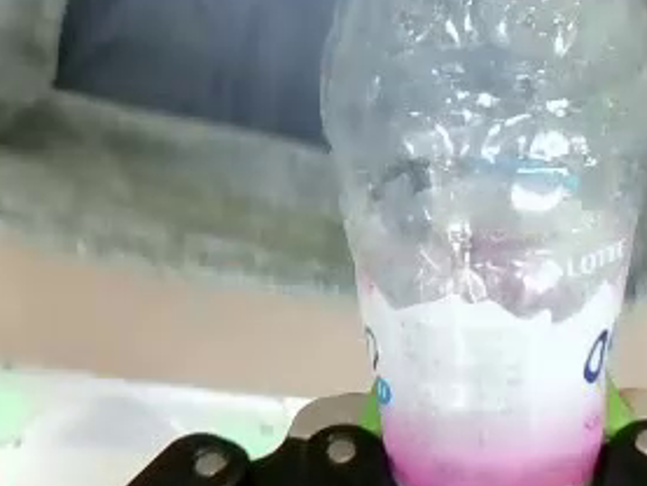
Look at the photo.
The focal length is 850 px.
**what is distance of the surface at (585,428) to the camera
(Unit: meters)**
0.111 m

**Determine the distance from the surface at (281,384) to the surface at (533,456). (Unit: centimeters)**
30.5 cm

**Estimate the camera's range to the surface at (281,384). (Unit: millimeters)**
408 mm

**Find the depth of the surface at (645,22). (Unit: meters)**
0.095 m

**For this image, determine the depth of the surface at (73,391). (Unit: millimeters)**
541 mm

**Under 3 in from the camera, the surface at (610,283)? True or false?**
False

